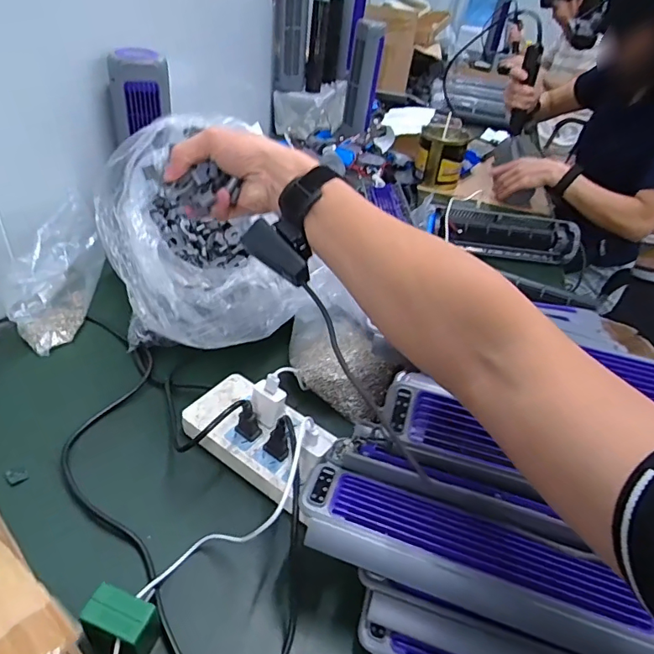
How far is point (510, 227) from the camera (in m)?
0.98
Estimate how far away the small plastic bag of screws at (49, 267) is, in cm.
70.1
